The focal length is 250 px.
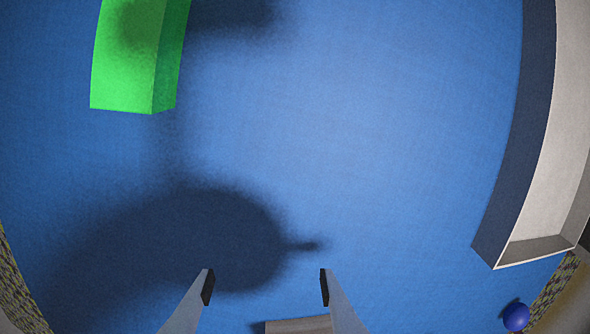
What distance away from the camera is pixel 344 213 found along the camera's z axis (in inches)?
5.86

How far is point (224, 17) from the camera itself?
110 mm

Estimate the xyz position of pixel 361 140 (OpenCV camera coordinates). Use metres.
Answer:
(0.036, -0.014, 0.135)

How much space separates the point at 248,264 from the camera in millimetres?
159

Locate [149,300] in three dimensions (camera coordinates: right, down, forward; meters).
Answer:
(-0.124, 0.114, 0.172)

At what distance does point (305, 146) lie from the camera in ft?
0.44

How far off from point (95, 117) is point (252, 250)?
0.13 meters

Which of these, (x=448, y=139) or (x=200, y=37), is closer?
(x=200, y=37)

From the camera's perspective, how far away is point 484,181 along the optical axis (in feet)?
0.48

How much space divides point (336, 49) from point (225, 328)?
226 millimetres

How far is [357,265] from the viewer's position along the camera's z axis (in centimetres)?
16.4

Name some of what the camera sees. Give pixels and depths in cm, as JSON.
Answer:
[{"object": "block", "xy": [138, 55], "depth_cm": 8.8}, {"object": "ball", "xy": [516, 316], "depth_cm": 18.6}, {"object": "tray", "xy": [527, 137], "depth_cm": 11.9}]

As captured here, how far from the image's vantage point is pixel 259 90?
124 millimetres

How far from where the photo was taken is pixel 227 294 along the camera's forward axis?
169mm

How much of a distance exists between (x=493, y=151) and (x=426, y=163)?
0.06m

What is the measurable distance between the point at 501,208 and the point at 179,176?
0.22 m

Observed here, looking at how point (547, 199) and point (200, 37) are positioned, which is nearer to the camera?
point (200, 37)
